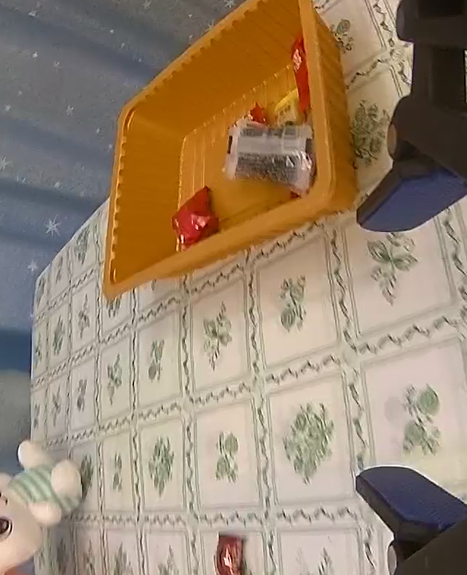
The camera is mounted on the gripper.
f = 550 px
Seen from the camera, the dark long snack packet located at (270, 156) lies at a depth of 374 mm.
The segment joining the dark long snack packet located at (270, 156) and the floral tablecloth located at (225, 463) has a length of 234 mm.
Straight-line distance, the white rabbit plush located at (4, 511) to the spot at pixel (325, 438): 385 mm.
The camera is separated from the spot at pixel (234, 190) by 478 mm.
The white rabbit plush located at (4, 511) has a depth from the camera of 523 mm.
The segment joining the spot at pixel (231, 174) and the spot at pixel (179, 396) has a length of 196 mm.
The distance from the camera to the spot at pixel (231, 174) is 418 mm.
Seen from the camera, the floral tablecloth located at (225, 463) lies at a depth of 414 mm.
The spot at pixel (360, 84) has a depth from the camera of 383 mm.
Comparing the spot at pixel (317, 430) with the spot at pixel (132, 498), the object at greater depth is the spot at pixel (132, 498).
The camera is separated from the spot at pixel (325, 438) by 344 mm.
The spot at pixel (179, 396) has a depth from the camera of 474 mm.
